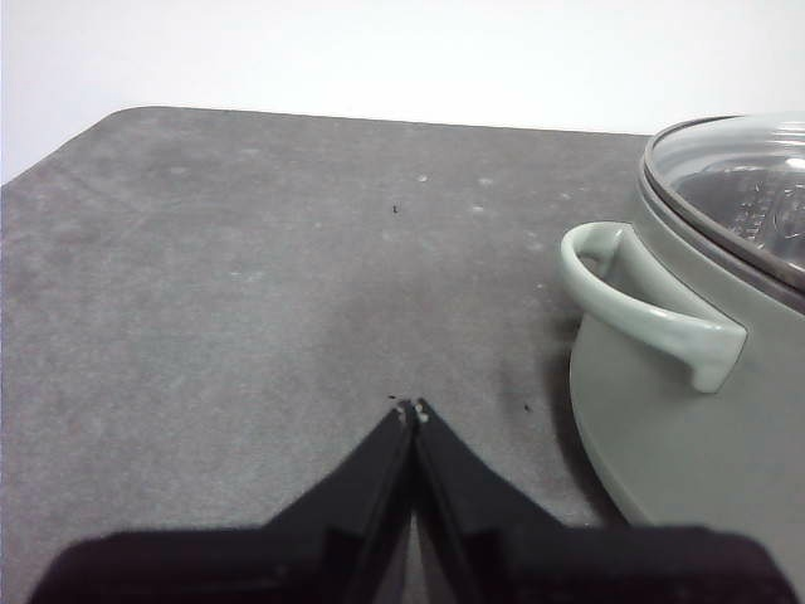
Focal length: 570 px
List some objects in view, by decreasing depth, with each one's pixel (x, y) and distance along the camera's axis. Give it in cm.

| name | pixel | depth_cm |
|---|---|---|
| clear glass lid | [740, 181] | 28.8 |
| gray slow cooker | [688, 365] | 17.5 |

